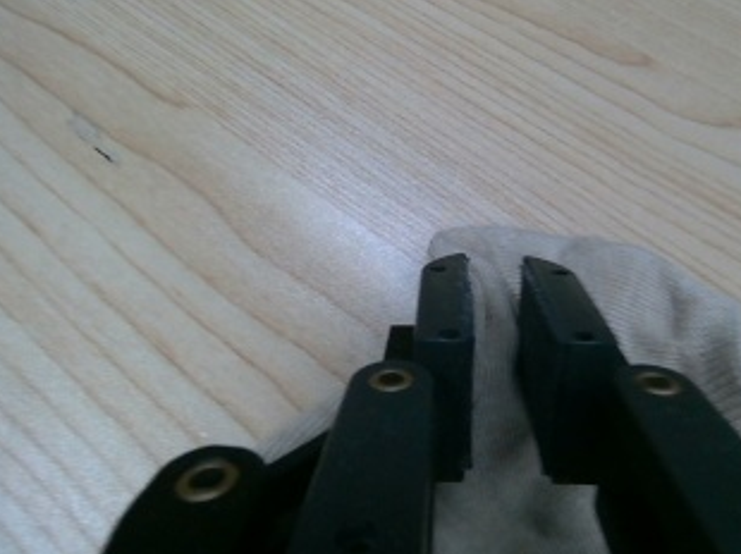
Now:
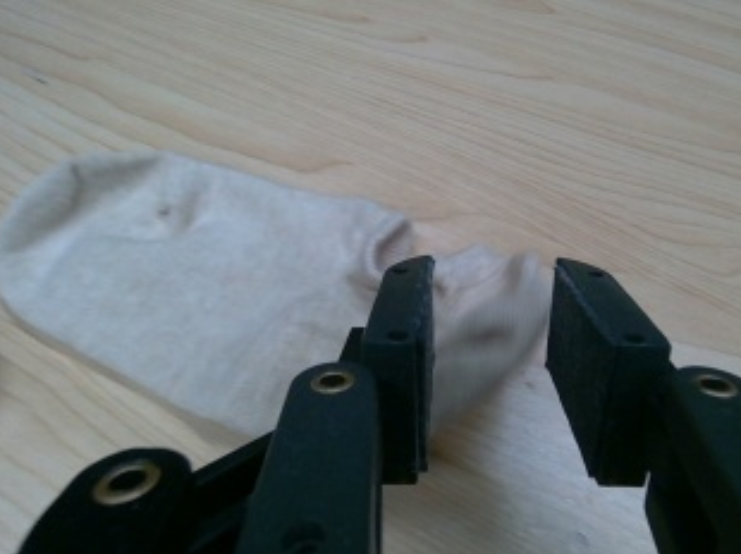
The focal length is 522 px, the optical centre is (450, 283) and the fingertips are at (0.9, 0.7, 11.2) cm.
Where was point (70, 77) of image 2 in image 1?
[153, 149]
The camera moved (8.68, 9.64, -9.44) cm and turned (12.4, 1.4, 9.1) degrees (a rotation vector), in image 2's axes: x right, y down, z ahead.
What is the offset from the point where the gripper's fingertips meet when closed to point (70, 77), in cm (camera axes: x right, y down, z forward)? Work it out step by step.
Match in image 1: (153, 149)
Lens distortion: small
Without the rotation = (153, 149) rotated by (-12.4, -1.4, -9.1) degrees = (134, 312)
Disparity in y = 312 - 77 = 235 px
Pixels from centre = 312 - 283 = 29 px
Depth = (focal length * move down - pixels from centre * move ahead) / disparity = (522 * 9.64 - 29 * (-9.44)) / 235 = (5032.08 - (-273.76)) / 235 = 5305.84 / 235 = 22.6 cm
Right of the camera ≈ -16.7 cm
Down from the camera ≈ -9.1 cm
From the fingertips = (right, down, depth) - fingertips = (-16.7, -9.1, 22.6) - (0.9, 0.7, 11.2) = (-17.6, -9.8, 11.4) cm
Would closing now pinch that exact spot? no
